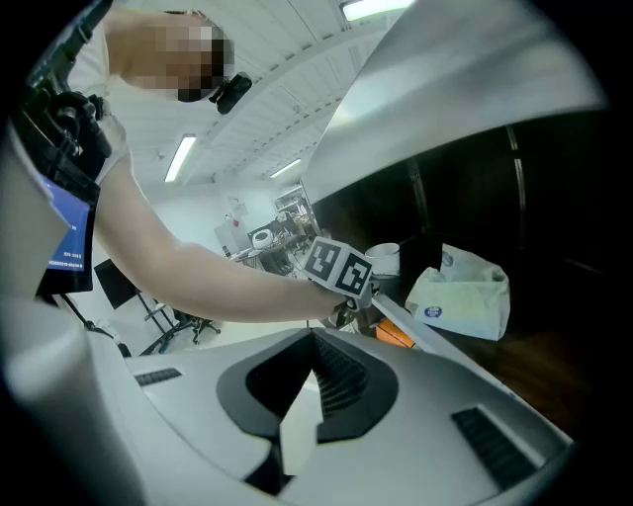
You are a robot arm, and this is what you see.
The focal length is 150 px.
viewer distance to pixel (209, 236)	117 inches
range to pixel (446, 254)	7 inches
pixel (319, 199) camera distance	12 inches
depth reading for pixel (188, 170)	87 inches
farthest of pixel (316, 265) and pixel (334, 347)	Pixel (316, 265)
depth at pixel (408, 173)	17 inches
